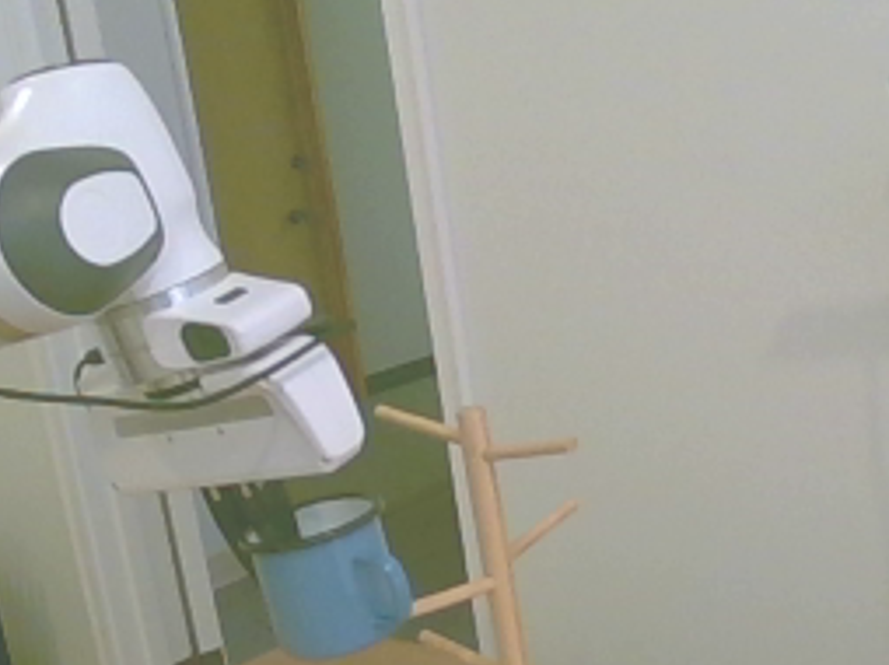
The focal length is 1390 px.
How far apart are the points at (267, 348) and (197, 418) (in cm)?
8.1
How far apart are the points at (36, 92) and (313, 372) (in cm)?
20.6
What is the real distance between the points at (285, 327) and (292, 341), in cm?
1.1
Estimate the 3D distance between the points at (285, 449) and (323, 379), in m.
0.05
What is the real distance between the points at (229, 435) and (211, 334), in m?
0.08
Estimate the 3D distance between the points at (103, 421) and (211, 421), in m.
0.09
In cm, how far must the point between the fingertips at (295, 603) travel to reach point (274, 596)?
1.6
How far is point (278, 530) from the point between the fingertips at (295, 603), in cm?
5.9
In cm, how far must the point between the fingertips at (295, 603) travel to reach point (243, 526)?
6.3
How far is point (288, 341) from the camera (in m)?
0.79
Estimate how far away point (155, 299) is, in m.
0.78
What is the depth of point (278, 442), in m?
0.80
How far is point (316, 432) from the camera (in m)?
0.78
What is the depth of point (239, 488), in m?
0.85
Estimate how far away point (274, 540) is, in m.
0.85
